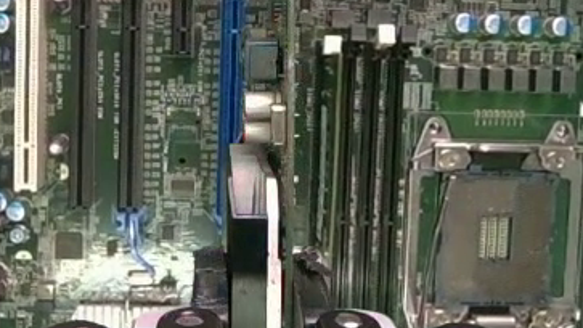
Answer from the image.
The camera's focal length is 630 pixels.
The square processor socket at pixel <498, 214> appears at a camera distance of 27 centimetres.
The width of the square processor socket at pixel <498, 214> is 5 centimetres.
